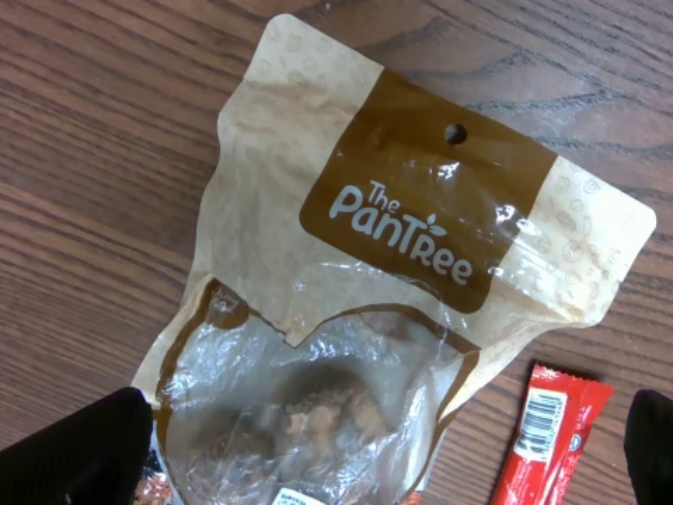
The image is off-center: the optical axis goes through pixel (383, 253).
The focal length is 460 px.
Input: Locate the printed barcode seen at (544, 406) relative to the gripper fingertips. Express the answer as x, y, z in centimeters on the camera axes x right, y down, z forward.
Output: 6.9, 3.0, 9.4
